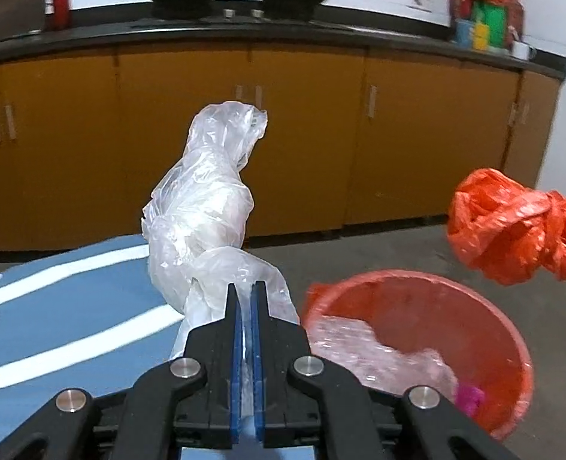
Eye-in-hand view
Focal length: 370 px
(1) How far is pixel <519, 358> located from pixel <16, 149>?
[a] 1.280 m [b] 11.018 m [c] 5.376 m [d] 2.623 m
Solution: a
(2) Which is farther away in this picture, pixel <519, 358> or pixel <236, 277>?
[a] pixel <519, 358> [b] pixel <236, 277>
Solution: a
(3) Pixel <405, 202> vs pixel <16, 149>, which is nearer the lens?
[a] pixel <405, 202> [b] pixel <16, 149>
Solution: b
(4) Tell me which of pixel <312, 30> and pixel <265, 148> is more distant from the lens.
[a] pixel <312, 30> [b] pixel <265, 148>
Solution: b
